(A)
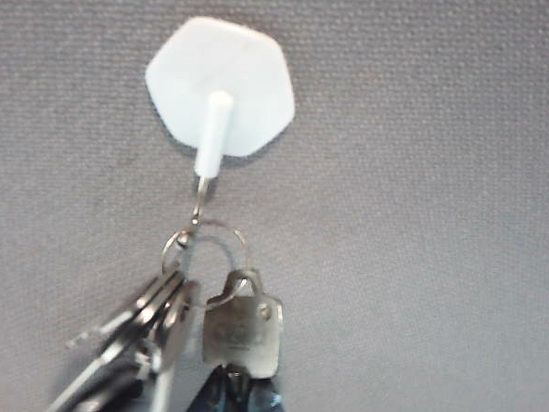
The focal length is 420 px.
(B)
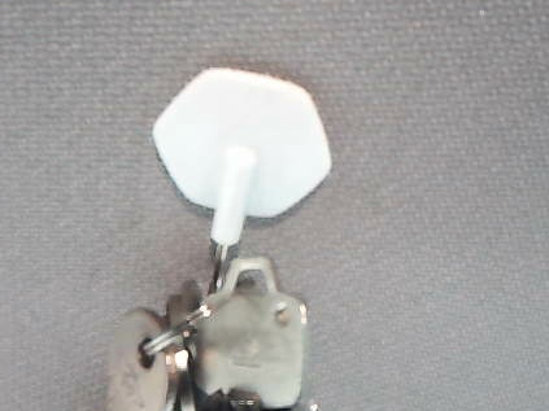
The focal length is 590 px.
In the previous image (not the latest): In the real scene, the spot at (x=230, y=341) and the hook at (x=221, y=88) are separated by 0.057 m, point to point.
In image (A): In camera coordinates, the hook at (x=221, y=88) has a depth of 0.096 m.
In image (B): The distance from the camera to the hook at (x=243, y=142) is 0.112 m.
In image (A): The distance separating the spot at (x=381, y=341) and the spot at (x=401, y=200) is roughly 0.068 m.
